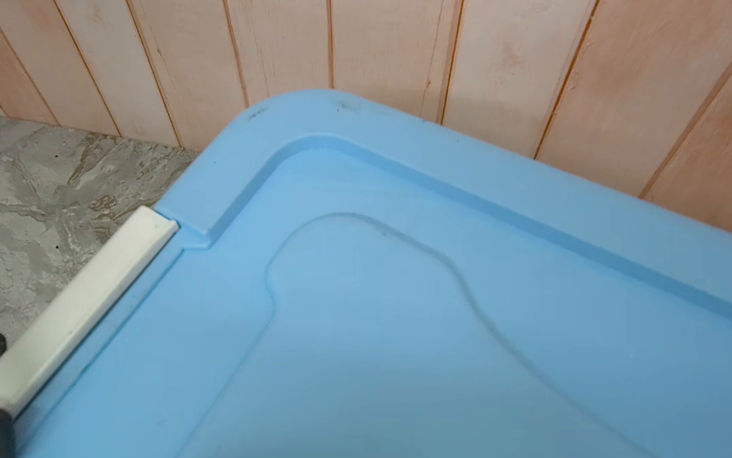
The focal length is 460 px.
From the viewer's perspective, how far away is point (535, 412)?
0.357 ft

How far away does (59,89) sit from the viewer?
39.0 centimetres

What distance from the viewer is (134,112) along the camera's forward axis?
392 mm

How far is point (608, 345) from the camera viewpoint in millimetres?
118

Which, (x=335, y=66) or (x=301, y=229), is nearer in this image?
(x=301, y=229)

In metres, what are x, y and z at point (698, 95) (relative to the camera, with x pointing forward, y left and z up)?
(0.283, -0.176, 0.064)

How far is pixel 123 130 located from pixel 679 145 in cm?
42.4

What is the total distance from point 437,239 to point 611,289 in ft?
0.149

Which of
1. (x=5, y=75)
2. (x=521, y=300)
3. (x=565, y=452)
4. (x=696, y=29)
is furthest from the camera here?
(x=5, y=75)

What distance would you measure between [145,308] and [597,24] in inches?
10.24

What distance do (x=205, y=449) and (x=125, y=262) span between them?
59mm

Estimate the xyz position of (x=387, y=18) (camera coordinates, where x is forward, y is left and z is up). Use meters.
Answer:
(0.288, -0.009, 0.113)

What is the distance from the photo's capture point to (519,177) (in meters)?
0.141

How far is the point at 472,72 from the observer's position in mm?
301

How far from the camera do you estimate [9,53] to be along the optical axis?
1.223ft

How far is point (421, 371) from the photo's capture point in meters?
0.114

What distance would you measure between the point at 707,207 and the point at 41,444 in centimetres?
38.4

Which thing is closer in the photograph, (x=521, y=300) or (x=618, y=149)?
(x=521, y=300)

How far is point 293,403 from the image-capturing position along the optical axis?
4.30 inches

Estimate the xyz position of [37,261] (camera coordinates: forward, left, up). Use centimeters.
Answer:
(33.9, 26.8, -2.5)

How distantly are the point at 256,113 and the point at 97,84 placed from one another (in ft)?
0.985

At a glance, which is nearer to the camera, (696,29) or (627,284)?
(627,284)

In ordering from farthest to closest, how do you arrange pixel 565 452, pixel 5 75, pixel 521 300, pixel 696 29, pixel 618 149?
pixel 5 75
pixel 618 149
pixel 696 29
pixel 521 300
pixel 565 452
